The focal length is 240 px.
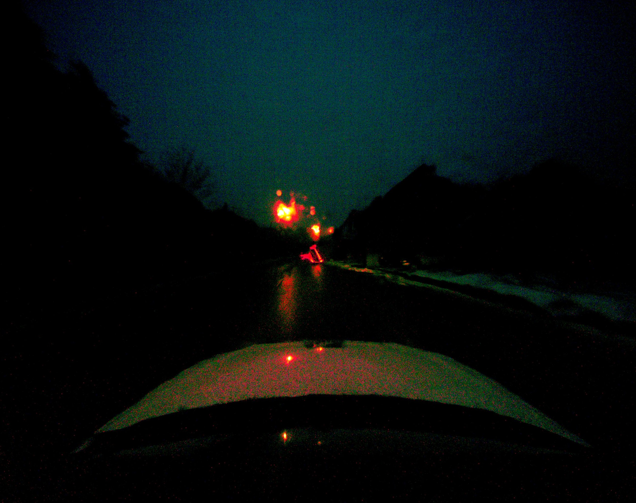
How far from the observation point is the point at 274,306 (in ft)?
22.3

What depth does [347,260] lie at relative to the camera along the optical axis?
30.5 meters

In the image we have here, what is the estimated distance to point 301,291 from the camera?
9.28 m

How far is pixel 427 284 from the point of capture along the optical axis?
10.4 metres

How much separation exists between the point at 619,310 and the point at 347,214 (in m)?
31.2

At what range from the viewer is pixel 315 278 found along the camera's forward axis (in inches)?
542

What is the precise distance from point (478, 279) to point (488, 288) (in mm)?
1866

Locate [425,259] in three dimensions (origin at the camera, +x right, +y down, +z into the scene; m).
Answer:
(7.42, 0.67, 17.07)

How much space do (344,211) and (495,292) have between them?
29.2 m

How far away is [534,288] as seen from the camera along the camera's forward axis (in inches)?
306

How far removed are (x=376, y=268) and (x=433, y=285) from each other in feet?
34.1

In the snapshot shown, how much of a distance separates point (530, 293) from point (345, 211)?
30042 millimetres

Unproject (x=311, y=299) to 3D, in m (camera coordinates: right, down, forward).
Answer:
(-0.35, 1.55, 7.66)

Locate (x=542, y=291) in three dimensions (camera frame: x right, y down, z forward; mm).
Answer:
(6841, 1261, 7413)

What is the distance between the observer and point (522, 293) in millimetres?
7330

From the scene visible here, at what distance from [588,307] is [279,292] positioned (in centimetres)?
858

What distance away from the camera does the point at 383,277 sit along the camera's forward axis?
553 inches

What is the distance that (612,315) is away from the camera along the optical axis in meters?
4.98
